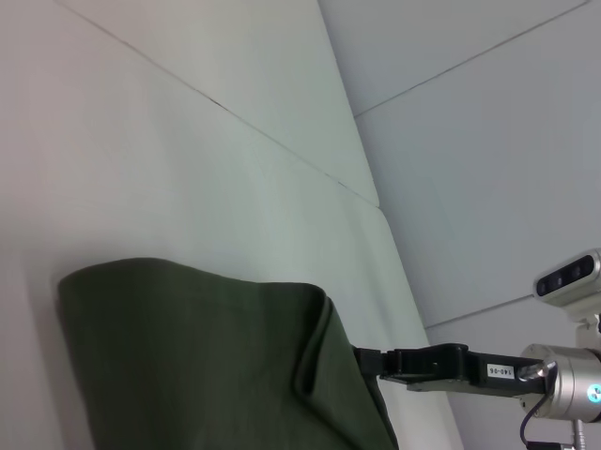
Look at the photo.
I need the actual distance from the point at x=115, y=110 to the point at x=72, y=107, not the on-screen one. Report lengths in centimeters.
roughly 3.9 centimetres
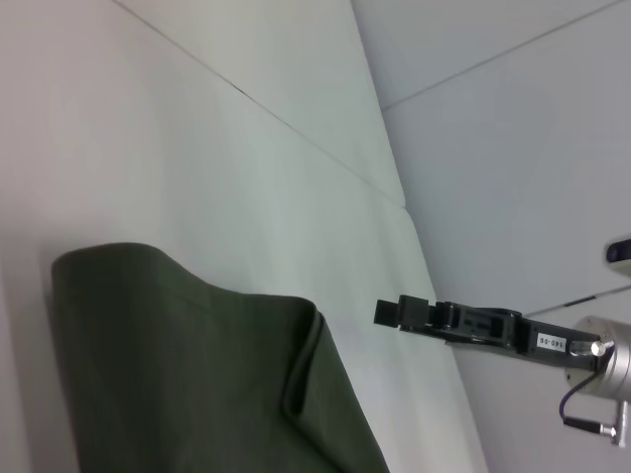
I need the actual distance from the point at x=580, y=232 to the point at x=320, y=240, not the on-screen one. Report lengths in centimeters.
roughly 44.4 centimetres
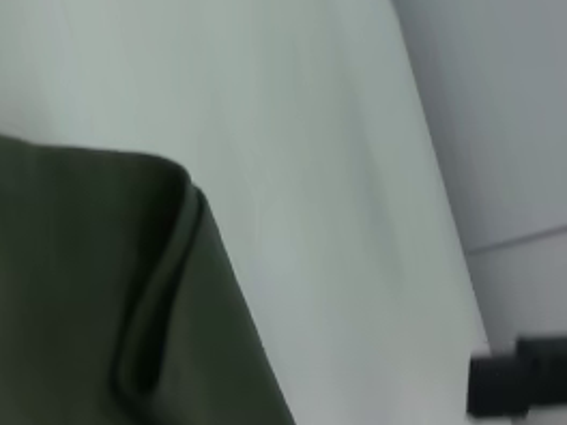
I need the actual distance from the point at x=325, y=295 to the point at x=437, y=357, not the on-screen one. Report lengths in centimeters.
roughly 16.5 centimetres
